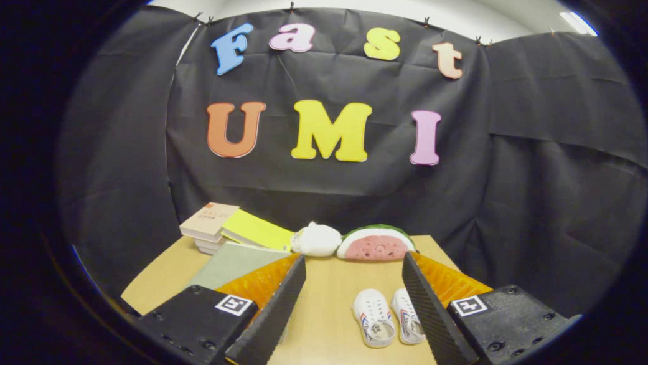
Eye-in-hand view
Depth check: which is nearer the camera, the watermelon toy at 375,244 or the spot at pixel 245,136?
the watermelon toy at 375,244
whats closer to the camera the spot at pixel 511,174 or the table at 326,321
the table at 326,321
What depth does the camera see the spot at pixel 347,177 at?
about 92.3 centimetres
How far into the scene is the spot at pixel 482,253, counting from the camera?
about 77.0 centimetres
Can you tell if the spot at pixel 290,33 is closer to the camera than the spot at pixel 236,291? (yes/no)
no
